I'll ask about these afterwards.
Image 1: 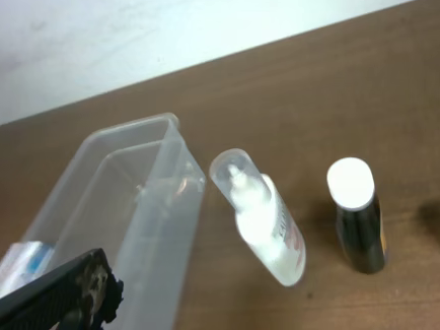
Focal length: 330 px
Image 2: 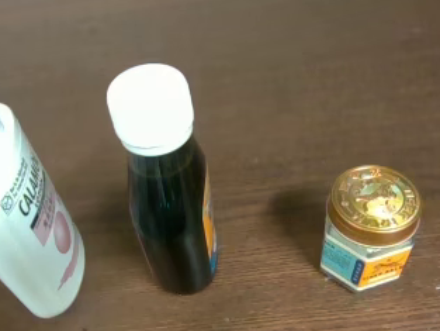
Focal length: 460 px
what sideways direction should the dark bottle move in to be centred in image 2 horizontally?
Right.
